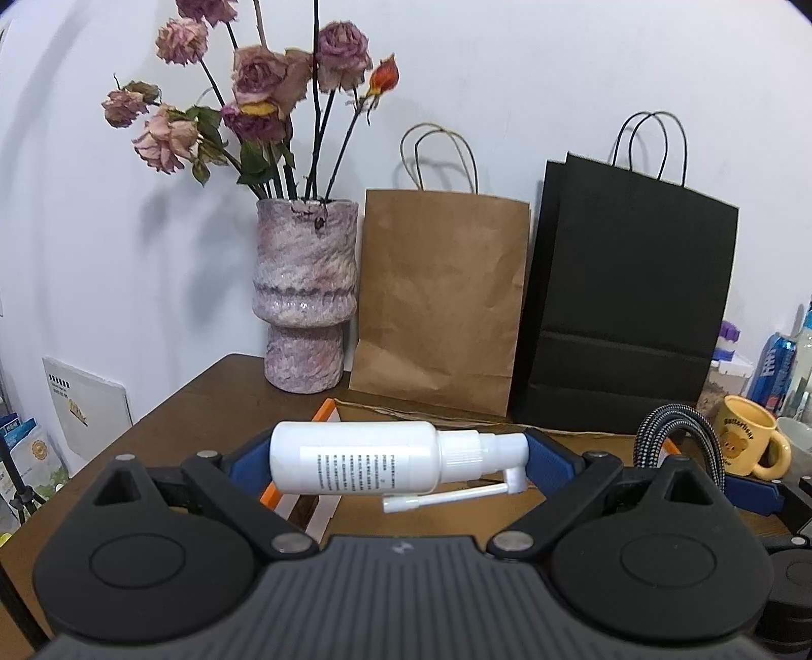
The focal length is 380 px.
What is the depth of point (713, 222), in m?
0.32
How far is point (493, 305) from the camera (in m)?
0.44
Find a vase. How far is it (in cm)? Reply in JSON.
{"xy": [305, 273], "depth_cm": 40.4}
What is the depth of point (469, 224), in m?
0.42
